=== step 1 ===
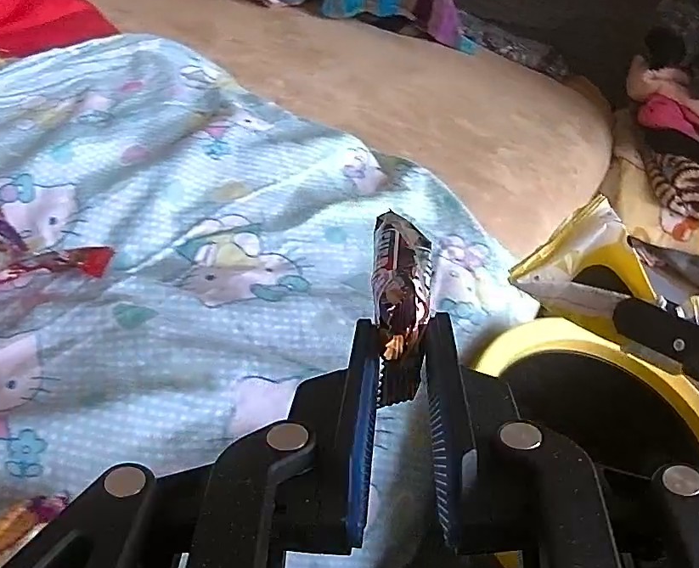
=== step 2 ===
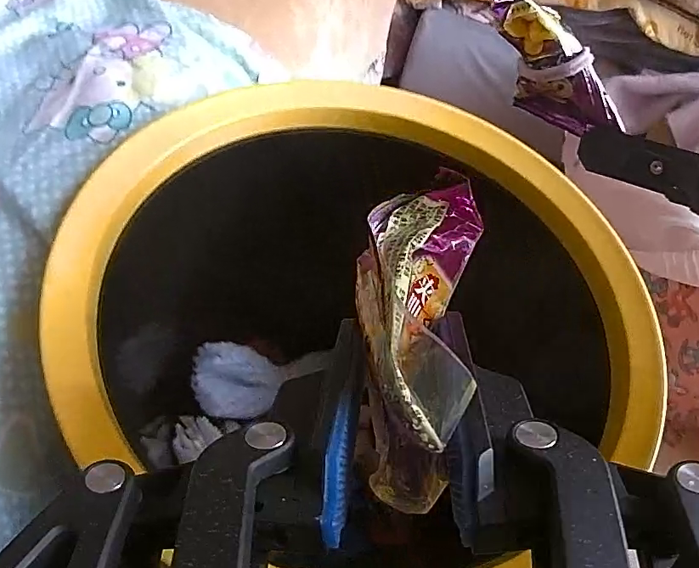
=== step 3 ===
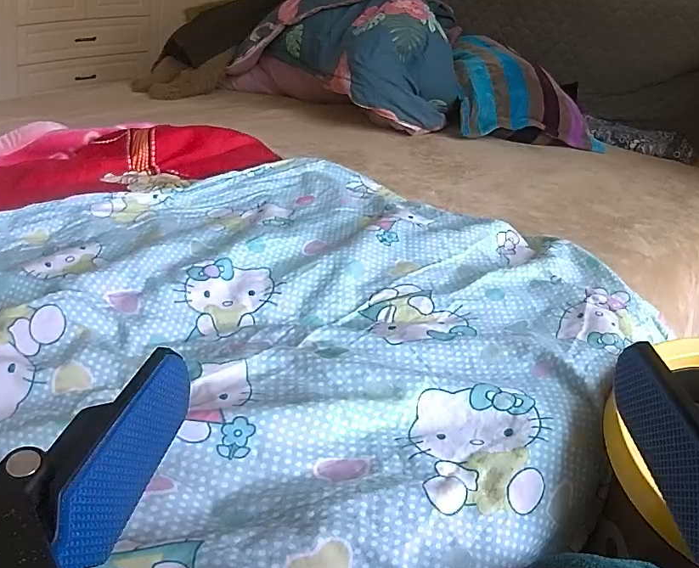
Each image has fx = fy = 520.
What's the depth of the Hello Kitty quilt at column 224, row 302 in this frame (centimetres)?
48.4 centimeters
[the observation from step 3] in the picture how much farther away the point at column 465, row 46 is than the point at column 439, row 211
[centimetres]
71.6 centimeters
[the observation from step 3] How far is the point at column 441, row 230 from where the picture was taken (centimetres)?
61.0 centimeters
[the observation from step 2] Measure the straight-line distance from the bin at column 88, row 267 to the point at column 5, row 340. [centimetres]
5.2 centimeters
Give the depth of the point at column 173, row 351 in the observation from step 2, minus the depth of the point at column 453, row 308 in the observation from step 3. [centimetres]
-17.4 centimeters
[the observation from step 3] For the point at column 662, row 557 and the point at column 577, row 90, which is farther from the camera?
the point at column 577, row 90
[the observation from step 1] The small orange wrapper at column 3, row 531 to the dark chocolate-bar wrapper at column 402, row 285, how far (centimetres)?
20.3 centimeters
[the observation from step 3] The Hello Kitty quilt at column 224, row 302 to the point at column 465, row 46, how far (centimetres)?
125.2 centimeters
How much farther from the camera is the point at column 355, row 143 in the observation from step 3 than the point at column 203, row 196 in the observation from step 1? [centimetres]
70.6 centimeters
